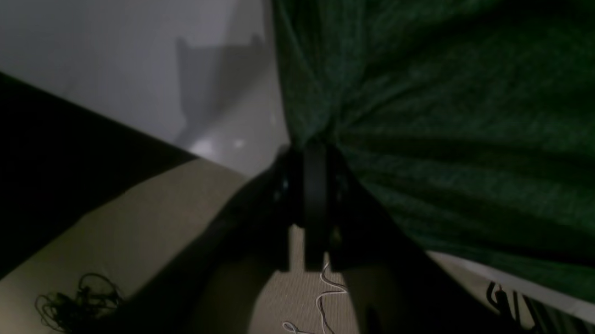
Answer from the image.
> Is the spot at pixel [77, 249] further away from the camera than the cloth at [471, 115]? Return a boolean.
True
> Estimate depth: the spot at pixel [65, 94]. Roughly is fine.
About 16 centimetres.
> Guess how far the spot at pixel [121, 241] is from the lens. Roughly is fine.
About 129 centimetres.
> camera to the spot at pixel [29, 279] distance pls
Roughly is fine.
About 161 centimetres.
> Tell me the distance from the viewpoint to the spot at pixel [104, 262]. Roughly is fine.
About 138 centimetres.
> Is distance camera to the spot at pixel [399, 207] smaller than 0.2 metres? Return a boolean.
True
